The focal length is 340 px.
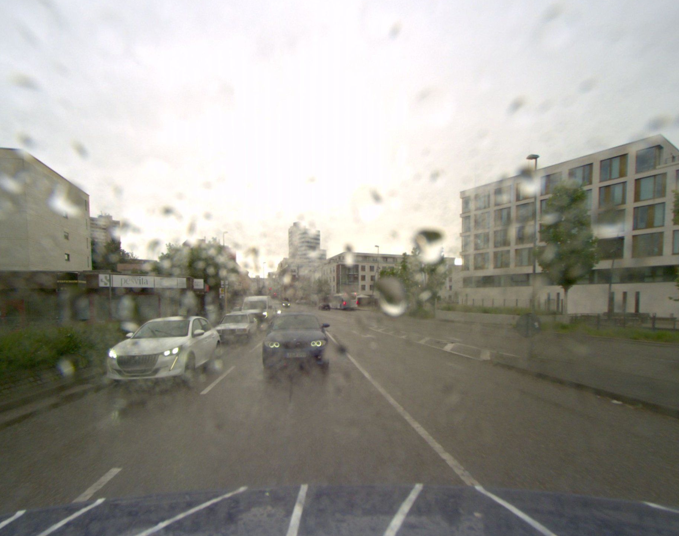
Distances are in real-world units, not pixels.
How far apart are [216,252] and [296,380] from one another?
49.0 metres

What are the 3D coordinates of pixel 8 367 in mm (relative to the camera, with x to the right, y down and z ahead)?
(-6546, 1923, 5849)

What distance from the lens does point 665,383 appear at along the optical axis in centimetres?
715

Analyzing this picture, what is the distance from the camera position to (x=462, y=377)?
7692 mm

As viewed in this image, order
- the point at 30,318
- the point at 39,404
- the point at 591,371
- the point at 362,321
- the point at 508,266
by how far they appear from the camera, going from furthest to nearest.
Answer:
the point at 508,266 → the point at 362,321 → the point at 30,318 → the point at 591,371 → the point at 39,404

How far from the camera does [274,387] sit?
6.87m

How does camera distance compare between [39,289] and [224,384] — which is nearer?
[224,384]

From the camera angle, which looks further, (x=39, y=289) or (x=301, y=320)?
(x=39, y=289)

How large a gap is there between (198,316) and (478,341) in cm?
3341

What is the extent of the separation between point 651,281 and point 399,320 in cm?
3413

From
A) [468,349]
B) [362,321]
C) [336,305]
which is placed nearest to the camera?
[468,349]

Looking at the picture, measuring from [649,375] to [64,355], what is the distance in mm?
13647

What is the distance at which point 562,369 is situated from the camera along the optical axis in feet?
26.3

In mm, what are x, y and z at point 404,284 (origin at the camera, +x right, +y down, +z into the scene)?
(7005, 2014, 39007)

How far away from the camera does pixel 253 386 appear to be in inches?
270

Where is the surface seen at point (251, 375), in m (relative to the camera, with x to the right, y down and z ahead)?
(-2.22, 2.68, 8.01)

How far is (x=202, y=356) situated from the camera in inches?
317

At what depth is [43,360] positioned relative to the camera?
6.48 metres

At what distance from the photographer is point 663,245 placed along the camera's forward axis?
1694 inches

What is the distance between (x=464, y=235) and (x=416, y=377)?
58078 mm

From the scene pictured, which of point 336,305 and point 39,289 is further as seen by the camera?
point 336,305

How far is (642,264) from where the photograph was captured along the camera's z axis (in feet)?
144

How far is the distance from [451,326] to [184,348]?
19453 mm
